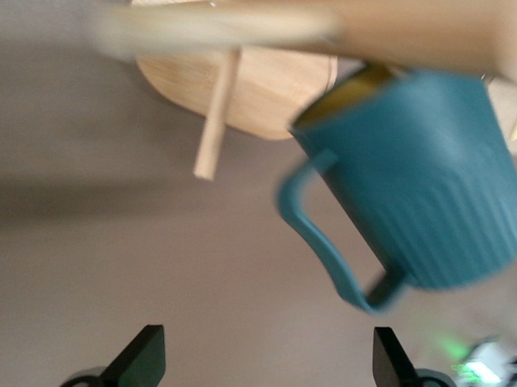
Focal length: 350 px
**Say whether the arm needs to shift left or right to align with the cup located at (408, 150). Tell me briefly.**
The cup lies to the gripper's right.

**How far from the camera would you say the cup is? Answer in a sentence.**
Judging by eye, the cup is 135 mm from the camera.

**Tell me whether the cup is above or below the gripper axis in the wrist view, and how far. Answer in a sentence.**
To bring the jaws onto the cup vertically in the wrist view, the gripper should travel 83 mm up.

